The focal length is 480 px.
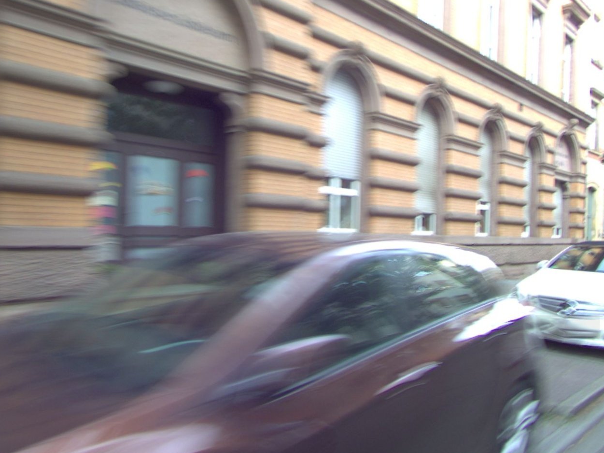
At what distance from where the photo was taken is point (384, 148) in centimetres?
1028

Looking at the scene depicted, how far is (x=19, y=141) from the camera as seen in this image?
499cm

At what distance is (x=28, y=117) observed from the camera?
200 inches

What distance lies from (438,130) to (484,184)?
2863mm

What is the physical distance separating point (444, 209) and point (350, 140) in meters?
3.78

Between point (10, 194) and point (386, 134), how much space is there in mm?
7597

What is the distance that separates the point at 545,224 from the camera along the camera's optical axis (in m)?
17.2

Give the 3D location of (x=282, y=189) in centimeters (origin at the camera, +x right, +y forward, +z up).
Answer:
(-33, 795, 59)

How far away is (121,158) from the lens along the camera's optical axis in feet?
22.2

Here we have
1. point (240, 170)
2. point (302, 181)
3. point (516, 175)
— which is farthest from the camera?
point (516, 175)

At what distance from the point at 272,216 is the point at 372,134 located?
3.58 metres

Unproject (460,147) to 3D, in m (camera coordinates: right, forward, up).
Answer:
(4.02, 12.86, 1.94)

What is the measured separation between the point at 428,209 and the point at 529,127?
589cm

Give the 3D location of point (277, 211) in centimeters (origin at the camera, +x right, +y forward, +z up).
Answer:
(-42, 789, 23)

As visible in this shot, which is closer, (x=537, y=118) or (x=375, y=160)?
(x=375, y=160)

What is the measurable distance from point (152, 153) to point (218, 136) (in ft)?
4.26

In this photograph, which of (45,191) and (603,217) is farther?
(603,217)

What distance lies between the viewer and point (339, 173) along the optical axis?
9.94 m

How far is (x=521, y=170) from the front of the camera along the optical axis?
51.5ft

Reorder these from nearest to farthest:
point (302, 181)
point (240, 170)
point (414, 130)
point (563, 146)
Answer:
point (240, 170) → point (302, 181) → point (414, 130) → point (563, 146)

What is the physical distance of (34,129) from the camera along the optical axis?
503cm

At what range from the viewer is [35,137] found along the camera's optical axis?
5112 millimetres

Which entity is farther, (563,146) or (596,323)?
(563,146)
